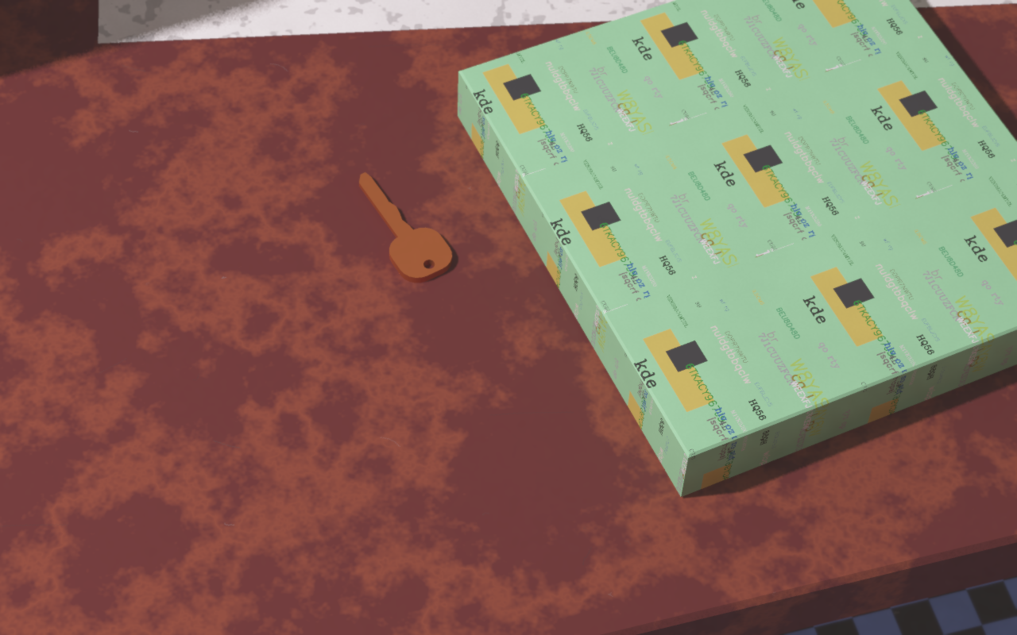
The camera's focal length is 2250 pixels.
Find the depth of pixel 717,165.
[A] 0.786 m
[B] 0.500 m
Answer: A
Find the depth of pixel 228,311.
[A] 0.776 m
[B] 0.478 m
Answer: A
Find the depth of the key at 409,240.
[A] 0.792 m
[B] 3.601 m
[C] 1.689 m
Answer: A
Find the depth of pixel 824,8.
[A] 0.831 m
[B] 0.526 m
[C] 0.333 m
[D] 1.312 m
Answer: A
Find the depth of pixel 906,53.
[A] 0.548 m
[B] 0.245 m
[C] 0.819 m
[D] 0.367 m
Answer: C
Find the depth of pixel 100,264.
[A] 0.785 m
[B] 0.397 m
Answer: A
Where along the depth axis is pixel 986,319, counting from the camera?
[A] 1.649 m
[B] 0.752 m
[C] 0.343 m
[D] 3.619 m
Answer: B
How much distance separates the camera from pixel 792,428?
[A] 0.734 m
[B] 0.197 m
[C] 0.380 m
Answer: A
